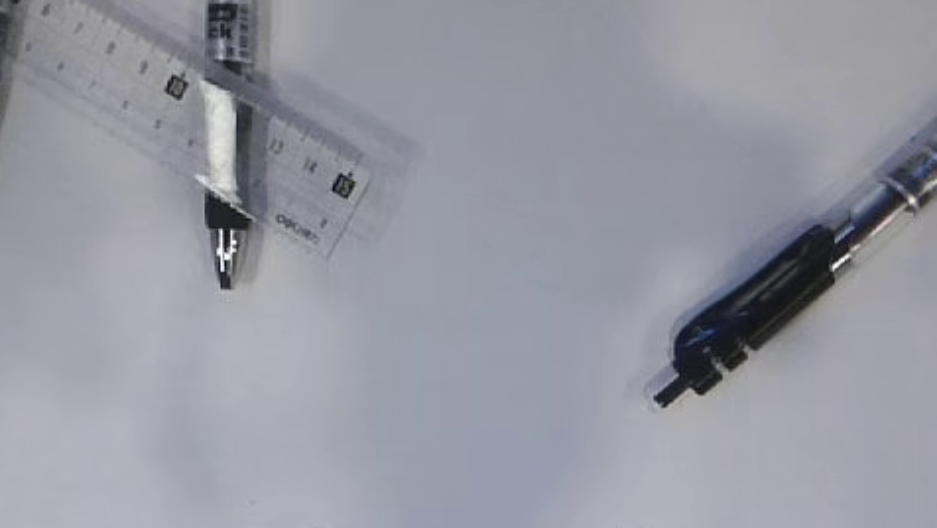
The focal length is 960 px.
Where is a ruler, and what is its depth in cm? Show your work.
Location: (140, 81)
Opposite edges: (77, 111), (139, 8)
Size in pixels = √((139 - 77)² + (111 - 8)²) = 120 px
Real size ≈ 3.2 cm
Distance = focal length · real size / size in pixels = 960 · 3.2 / 120 = 25.6 cm
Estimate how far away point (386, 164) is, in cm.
25.2
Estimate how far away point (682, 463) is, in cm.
25.0
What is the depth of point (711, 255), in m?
0.243
